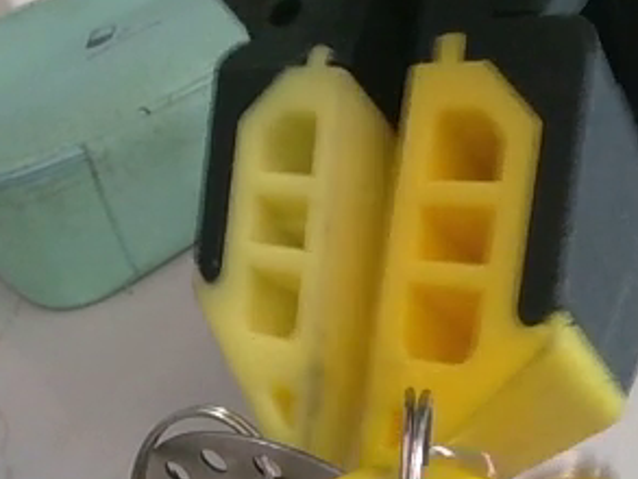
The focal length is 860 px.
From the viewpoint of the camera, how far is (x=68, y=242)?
44.4 centimetres

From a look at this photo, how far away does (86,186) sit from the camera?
433 mm

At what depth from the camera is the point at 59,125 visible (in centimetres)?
44.5

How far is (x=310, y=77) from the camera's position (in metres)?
0.126

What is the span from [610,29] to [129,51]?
417 mm

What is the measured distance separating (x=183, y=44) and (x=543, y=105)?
418mm

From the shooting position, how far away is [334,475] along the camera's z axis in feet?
0.380

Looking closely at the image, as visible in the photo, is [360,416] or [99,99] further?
[99,99]

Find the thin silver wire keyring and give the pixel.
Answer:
(410,436)

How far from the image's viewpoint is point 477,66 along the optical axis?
10.9 cm

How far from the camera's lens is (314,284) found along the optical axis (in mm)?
120

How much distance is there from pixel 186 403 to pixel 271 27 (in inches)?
11.11

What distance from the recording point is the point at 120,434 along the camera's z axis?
387 mm

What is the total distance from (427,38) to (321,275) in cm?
3.6

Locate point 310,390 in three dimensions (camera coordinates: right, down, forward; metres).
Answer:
(-0.001, 0.021, 0.118)

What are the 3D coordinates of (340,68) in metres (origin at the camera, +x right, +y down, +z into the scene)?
(0.003, -0.025, 0.124)

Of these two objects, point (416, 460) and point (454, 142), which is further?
point (454, 142)
